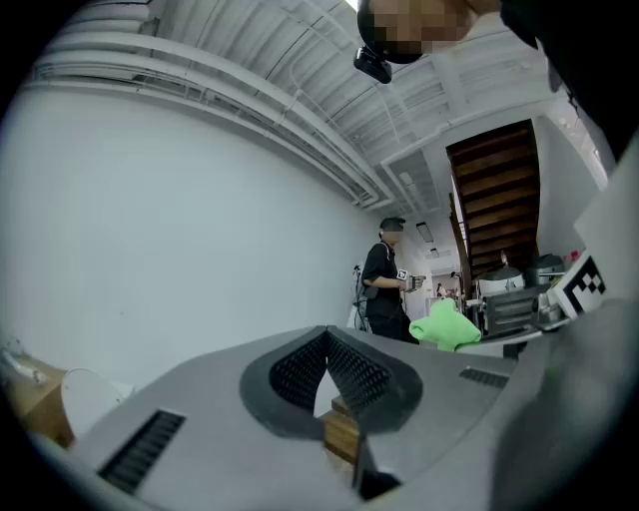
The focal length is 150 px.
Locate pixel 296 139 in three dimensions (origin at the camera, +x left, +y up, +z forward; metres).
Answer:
(0.266, 1.228, 1.352)

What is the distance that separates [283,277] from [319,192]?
1.12 metres

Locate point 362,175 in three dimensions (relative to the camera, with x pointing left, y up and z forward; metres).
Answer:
(-0.531, 1.020, 1.751)

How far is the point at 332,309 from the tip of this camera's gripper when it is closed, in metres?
1.41

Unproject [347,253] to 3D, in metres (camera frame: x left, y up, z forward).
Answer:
(-0.326, 0.024, 1.815)

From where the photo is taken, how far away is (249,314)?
889 mm

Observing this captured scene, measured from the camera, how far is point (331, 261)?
1.56 metres

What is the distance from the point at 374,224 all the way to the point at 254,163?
2.18 meters

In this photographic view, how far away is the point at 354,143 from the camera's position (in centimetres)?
157.6

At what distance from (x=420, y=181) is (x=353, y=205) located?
1.21 m

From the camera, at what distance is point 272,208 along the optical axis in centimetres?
119.8

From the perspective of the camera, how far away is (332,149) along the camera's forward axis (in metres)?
1.41

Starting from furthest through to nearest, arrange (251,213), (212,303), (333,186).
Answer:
1. (333,186)
2. (251,213)
3. (212,303)

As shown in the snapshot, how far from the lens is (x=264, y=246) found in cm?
108.0

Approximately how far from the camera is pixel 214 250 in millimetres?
827

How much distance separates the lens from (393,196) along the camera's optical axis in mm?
2028

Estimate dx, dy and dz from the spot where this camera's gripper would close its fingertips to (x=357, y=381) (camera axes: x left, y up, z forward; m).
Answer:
(-0.013, -0.020, -0.040)

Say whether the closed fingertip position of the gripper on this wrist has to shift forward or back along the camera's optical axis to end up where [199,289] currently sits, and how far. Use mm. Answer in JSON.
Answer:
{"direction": "forward", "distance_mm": 608}

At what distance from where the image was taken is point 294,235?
1297mm

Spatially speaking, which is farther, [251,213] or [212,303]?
[251,213]

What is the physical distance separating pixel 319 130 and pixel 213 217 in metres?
1.15

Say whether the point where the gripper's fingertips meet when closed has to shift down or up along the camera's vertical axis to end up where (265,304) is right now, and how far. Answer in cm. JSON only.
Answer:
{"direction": "down", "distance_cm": 29.4}

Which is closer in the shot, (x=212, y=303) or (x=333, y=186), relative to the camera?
(x=212, y=303)

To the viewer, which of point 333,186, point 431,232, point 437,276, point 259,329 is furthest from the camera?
point 437,276

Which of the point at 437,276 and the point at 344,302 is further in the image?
the point at 437,276

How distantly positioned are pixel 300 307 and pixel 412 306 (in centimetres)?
331.4

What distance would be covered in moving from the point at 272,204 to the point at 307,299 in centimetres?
86.6
